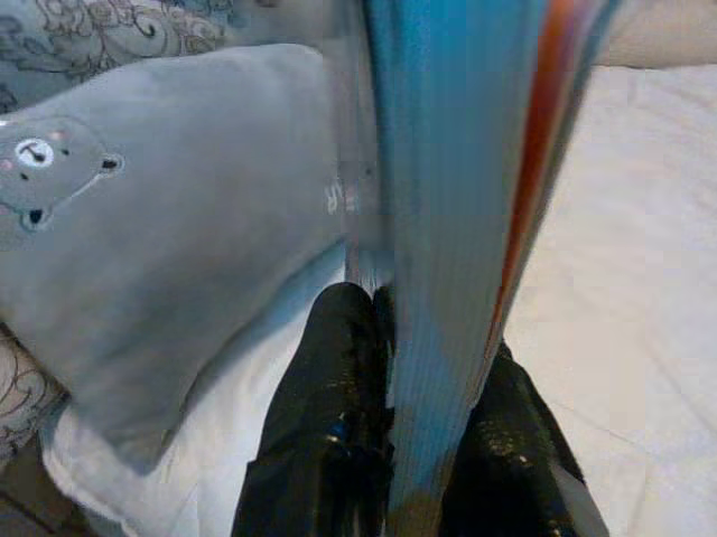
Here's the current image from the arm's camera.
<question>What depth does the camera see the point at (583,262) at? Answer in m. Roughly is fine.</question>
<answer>0.42</answer>
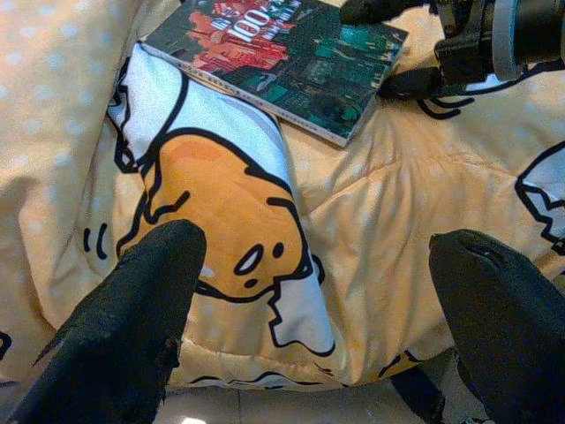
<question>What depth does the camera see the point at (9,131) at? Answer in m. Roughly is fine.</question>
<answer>0.21</answer>
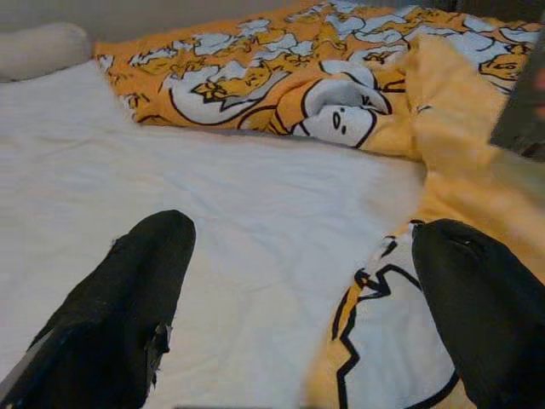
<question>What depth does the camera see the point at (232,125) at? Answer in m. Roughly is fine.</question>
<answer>0.51</answer>
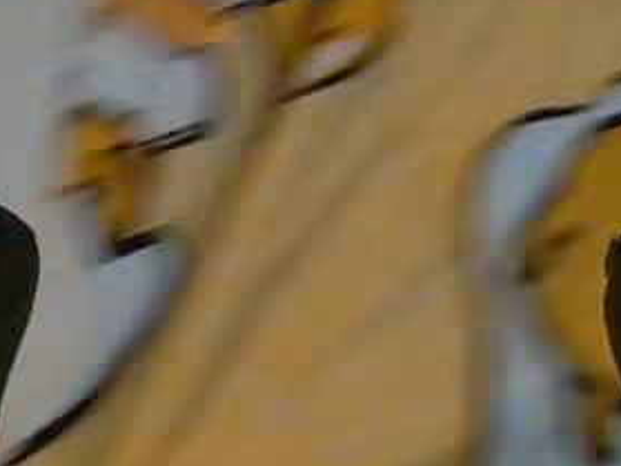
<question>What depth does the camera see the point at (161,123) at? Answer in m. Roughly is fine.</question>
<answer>0.39</answer>
